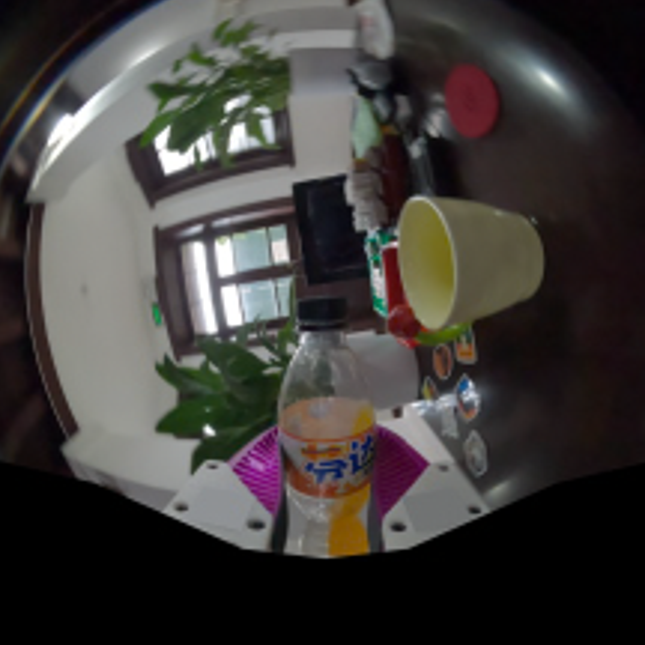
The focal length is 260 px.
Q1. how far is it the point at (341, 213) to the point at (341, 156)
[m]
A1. I'd say 2.64 meters.

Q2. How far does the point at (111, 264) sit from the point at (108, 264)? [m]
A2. Close to 0.07 meters.

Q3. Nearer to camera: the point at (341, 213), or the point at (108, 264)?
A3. The point at (341, 213) sits closer.

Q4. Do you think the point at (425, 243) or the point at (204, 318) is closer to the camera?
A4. The point at (425, 243) sits closer.

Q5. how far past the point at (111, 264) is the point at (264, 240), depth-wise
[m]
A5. My estimate is 1.11 meters.

